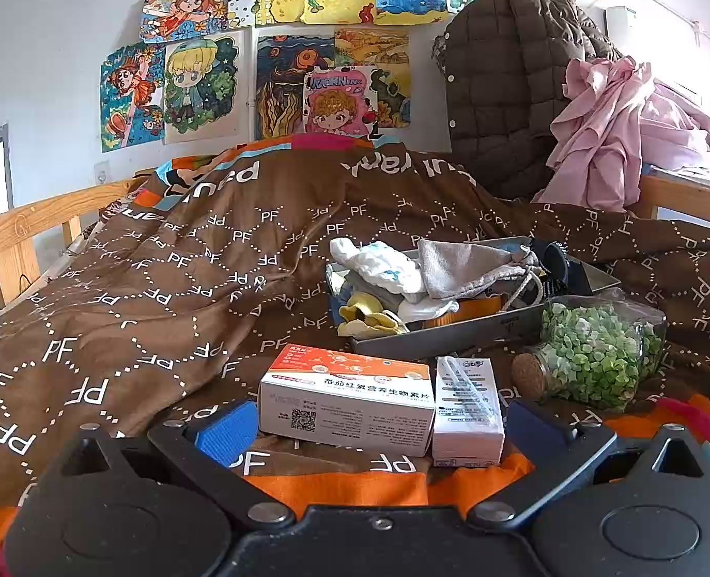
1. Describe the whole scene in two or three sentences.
A black gripper faces a bed covered with a brown patterned cover, on which sit two cartons, a grey tray of cloth items and a corked clear jar of small green pieces. Colourful pictures hang on the wall behind the bed. A dark quilted jacket and some pink fabric are at the back right.
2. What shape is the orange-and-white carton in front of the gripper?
It is a rectangular box.
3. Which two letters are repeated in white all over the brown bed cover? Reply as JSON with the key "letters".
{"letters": "PF"}
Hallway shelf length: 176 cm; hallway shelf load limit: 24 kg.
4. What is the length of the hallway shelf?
176 cm
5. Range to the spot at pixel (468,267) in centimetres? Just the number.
43.4
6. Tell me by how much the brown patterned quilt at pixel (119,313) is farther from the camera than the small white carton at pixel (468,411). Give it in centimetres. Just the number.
7.2
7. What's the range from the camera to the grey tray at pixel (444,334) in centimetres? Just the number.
38.8
